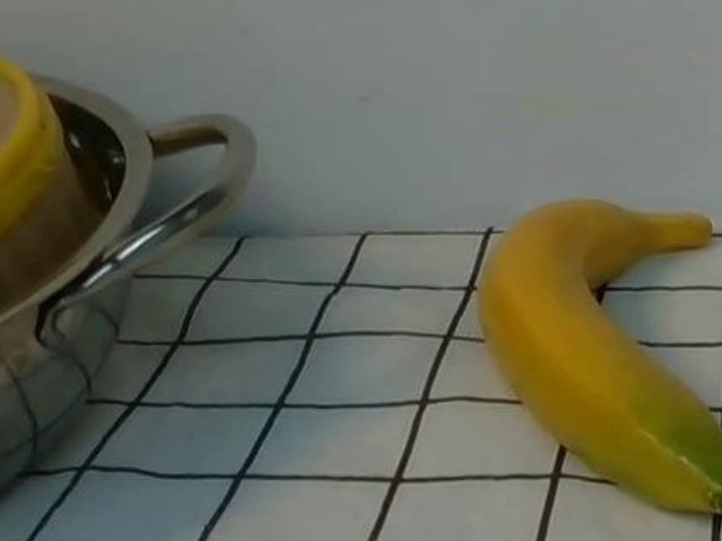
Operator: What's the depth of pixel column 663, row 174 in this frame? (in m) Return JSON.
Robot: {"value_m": 0.58}
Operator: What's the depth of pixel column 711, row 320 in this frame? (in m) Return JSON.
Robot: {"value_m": 0.52}
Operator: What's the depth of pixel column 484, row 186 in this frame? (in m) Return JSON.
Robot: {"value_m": 0.60}
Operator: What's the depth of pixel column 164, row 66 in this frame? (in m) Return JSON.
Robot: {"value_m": 0.59}
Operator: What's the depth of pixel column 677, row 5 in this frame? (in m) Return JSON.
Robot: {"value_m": 0.55}
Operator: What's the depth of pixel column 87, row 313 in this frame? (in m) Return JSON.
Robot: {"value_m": 0.46}
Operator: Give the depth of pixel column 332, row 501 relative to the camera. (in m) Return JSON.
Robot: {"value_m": 0.45}
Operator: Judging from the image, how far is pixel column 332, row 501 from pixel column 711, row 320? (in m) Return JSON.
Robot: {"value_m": 0.15}
